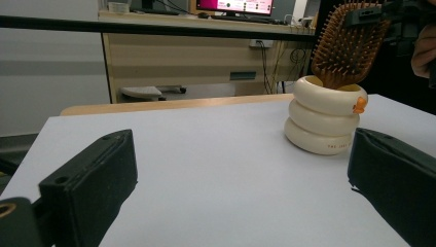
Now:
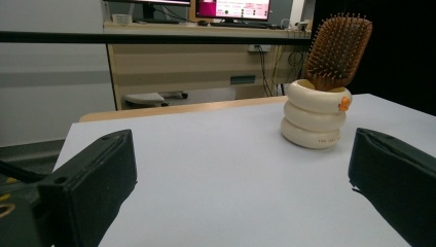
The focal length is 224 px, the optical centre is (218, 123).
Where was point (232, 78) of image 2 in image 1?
[232, 74]
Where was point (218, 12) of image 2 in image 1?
[220, 5]
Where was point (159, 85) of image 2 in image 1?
[157, 79]
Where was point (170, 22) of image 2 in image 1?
[169, 13]
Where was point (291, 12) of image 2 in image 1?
[294, 9]
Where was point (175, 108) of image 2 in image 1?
[169, 103]
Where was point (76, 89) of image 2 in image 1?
[69, 79]
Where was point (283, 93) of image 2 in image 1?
[283, 91]
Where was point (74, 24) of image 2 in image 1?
[67, 10]
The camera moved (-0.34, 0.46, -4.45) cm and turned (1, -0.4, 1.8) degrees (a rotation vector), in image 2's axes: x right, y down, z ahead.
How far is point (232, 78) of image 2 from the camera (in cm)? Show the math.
Match in image 1: (232, 74)
Lens distortion: small
Without the rotation = (232, 74) rotated by (-1, 0.4, -1.8) degrees = (232, 78)
Parallax in x = 232 - 232 = 0 px, too small to triangulate
Depth: about 167.0 cm
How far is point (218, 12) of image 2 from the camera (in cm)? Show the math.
Match in image 1: (220, 5)
Lens distortion: small
Without the rotation = (220, 5) rotated by (-1, 0.4, -1.8) degrees = (218, 10)
Parallax in y = 10 - 12 = -2 px, too small to triangulate
Depth: about 172.3 cm
